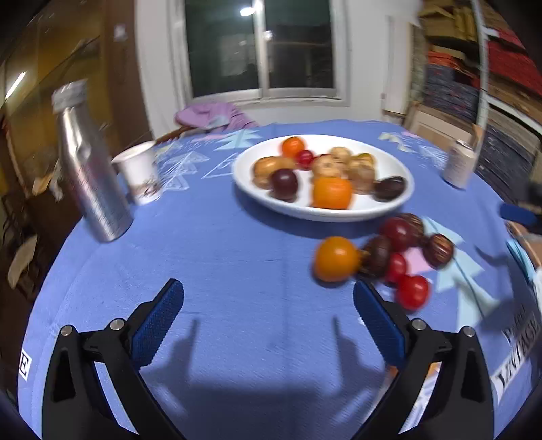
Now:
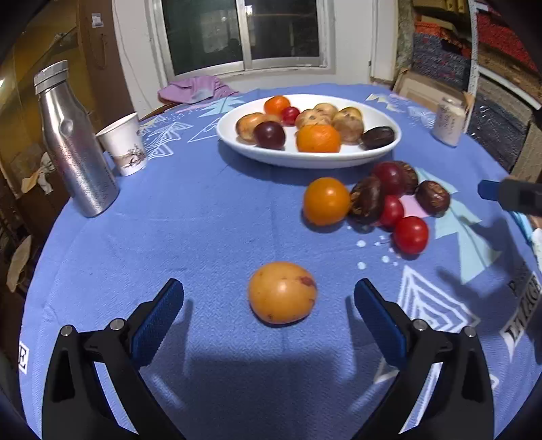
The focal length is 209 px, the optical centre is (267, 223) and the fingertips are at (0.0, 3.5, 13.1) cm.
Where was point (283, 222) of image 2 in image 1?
[293, 275]
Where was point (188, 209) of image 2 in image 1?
[201, 252]
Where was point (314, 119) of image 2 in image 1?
[328, 167]
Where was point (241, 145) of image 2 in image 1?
[257, 191]
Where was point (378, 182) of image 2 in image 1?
[386, 241]
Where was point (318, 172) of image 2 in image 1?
[329, 225]
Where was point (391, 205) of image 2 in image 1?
[396, 263]
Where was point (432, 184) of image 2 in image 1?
[438, 238]
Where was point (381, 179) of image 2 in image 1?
[389, 238]
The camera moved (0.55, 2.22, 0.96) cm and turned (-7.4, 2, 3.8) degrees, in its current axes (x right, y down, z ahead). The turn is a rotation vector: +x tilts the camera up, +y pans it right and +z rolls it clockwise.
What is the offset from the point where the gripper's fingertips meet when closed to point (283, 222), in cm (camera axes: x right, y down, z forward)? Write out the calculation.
Same point in image 1: (293, 275)
Lens distortion: too large to triangulate
Depth by eye ≈ 17.6 cm
Right of the camera = (x - centre x) · depth / focal length = (283 - 267) · 17.6 / 209 = 1.3 cm
Down from the camera = (y - centre y) · depth / focal length = (222 - 223) · 17.6 / 209 = -0.1 cm
From the fingertips = (right, down, depth) - fingertips = (1.3, -0.1, 17.6) - (0.0, 3.5, 13.1) = (1.3, -3.6, 4.5) cm
Is that point where the fingertips would close? no
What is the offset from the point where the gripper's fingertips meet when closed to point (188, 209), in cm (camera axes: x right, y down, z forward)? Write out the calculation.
Same point in image 1: (201, 252)
Lens distortion: too large to triangulate
Depth by eye ≈ 19.8 cm
Right of the camera ≈ -8.0 cm
Down from the camera ≈ -1.4 cm
From the fingertips = (right, down, depth) - fingertips = (-8.0, -1.4, 19.8) - (0.0, 3.5, 13.1) = (-8.0, -4.9, 6.7) cm
Is that point where the fingertips would close? no
